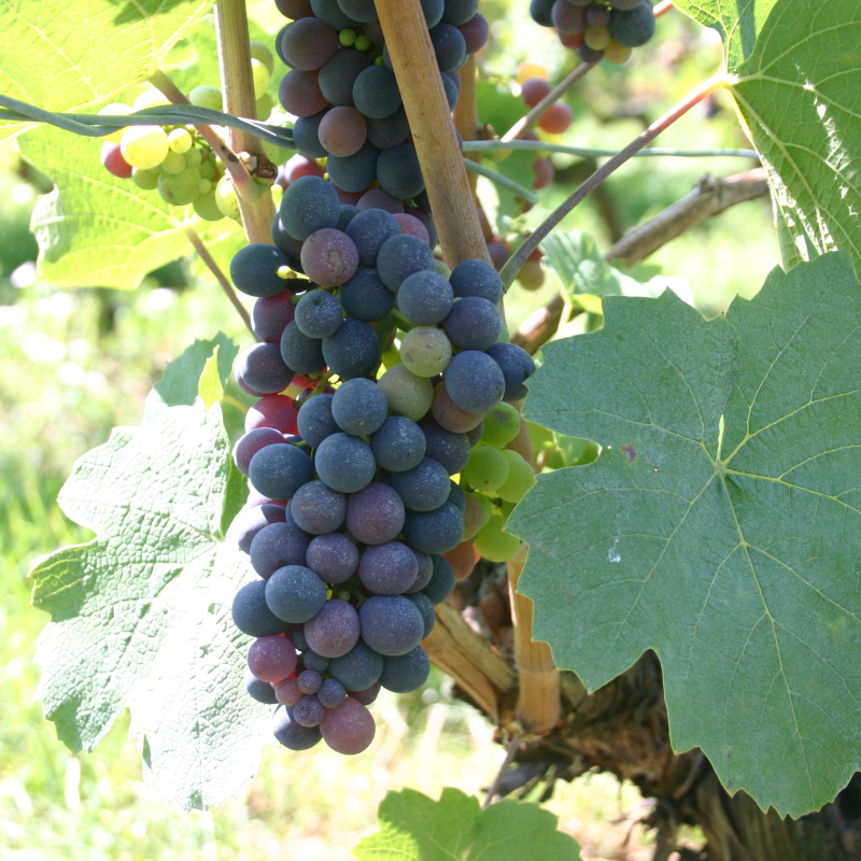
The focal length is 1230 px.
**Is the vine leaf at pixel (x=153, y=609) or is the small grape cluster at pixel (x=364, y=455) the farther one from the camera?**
the vine leaf

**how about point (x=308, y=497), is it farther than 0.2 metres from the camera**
Yes.

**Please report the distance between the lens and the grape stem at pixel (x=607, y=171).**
Its depth is about 0.357 metres.

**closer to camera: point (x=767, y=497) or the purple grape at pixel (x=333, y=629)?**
The purple grape at pixel (x=333, y=629) sits closer.

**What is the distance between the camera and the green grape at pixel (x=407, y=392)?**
Roughly 0.308 metres.

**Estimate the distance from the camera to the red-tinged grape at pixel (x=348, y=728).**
It's 0.298 metres away.

